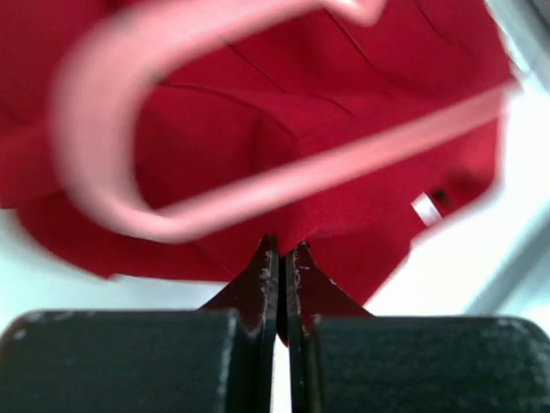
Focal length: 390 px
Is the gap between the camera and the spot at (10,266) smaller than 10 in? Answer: yes
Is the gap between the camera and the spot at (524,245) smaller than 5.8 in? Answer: no
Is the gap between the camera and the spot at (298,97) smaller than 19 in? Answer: yes
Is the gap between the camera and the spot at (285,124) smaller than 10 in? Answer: yes
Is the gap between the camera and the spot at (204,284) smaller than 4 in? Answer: no
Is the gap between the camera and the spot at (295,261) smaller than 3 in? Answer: no
